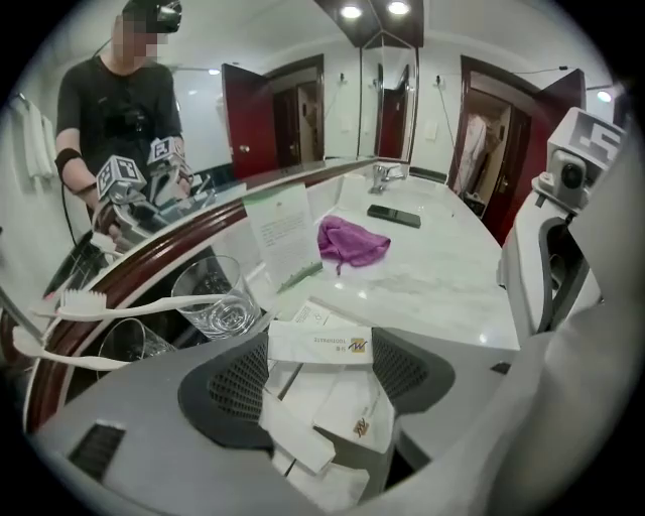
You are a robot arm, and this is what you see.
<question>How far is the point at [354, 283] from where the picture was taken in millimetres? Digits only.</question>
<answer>245</answer>
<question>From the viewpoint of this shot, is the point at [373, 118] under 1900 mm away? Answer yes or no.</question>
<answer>Yes</answer>
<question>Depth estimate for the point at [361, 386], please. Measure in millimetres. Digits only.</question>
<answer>92</answer>
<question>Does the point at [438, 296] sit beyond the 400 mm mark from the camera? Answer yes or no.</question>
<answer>No</answer>
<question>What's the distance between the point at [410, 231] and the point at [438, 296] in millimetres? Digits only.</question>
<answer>227</answer>
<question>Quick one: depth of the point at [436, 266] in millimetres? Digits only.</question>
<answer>272</answer>
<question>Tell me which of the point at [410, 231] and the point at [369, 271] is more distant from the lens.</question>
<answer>point at [410, 231]</answer>
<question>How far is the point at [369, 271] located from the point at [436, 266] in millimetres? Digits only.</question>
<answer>158</answer>
